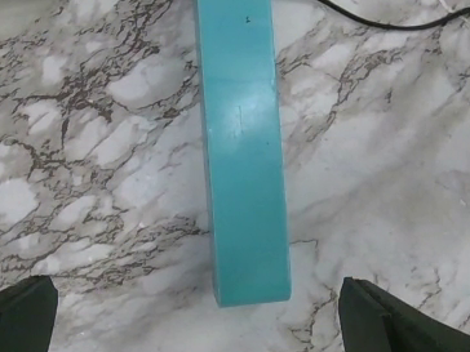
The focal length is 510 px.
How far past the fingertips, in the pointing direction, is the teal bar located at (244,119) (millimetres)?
87 millimetres

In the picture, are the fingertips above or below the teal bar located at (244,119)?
below

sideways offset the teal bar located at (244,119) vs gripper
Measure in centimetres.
1.8 centimetres to the right

